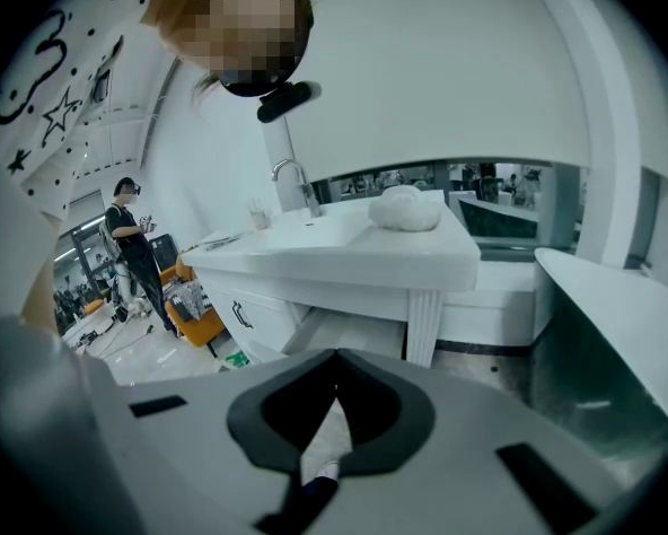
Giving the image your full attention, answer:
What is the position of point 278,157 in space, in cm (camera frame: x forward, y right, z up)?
(80.7, -30.5, 59.4)

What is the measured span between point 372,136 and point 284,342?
36.13 inches

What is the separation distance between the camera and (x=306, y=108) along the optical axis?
0.705m

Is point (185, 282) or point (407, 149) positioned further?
point (185, 282)

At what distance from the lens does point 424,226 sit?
0.302m

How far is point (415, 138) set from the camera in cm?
57.5

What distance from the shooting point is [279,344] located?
0.567 meters

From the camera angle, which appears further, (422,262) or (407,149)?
(407,149)

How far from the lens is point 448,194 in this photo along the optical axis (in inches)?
25.69

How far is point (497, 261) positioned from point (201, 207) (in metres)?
2.248

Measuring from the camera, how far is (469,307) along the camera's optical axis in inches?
25.17

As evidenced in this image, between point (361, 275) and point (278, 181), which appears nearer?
point (361, 275)

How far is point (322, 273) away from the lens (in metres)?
0.250

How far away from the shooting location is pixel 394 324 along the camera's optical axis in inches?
16.87

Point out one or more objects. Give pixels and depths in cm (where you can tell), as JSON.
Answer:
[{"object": "person", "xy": [129, 231]}, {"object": "faucet", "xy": [311, 202], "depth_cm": 66.4}, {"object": "open drawer", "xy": [353, 333], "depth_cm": 43.7}]

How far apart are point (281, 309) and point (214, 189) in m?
1.230

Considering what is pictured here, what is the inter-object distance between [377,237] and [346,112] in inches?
29.36

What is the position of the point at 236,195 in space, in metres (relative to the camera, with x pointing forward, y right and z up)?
(0.996, -0.647, 0.471)
